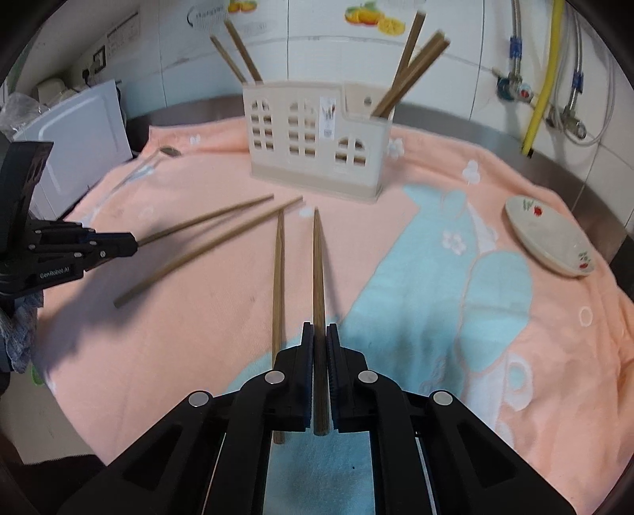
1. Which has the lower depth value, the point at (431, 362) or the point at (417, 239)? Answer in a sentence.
Between the point at (431, 362) and the point at (417, 239), the one closer to the camera is the point at (431, 362).
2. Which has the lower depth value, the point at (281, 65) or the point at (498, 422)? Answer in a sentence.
Between the point at (281, 65) and the point at (498, 422), the one closer to the camera is the point at (498, 422).
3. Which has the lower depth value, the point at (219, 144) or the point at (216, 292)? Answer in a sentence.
Between the point at (219, 144) and the point at (216, 292), the one closer to the camera is the point at (216, 292).
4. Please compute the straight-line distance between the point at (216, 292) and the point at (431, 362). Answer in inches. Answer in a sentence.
The real-world distance between the point at (216, 292) and the point at (431, 362) is approximately 7.0 inches.
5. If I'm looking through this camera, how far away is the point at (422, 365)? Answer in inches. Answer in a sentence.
Relative to the camera, the point at (422, 365) sits at a depth of 6.0 inches.
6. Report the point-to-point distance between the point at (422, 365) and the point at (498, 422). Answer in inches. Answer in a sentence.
The actual distance between the point at (422, 365) and the point at (498, 422) is close to 3.1 inches.
